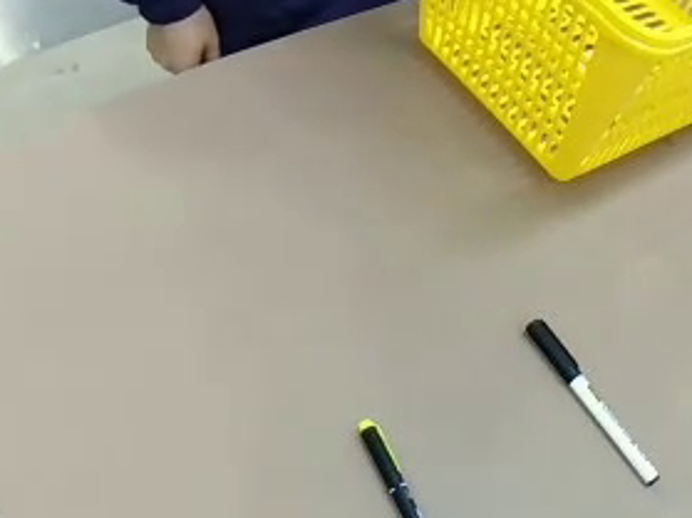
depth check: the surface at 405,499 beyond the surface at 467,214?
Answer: Nope
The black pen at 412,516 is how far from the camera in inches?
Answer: 20.3 inches
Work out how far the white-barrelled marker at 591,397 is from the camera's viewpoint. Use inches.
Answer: 22.9 inches
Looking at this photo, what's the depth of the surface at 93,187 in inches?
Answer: 24.8 inches
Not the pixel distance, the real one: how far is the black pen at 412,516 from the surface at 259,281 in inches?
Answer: 7.5 inches
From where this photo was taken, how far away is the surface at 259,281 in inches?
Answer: 23.8 inches
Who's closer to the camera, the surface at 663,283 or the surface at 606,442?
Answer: The surface at 606,442
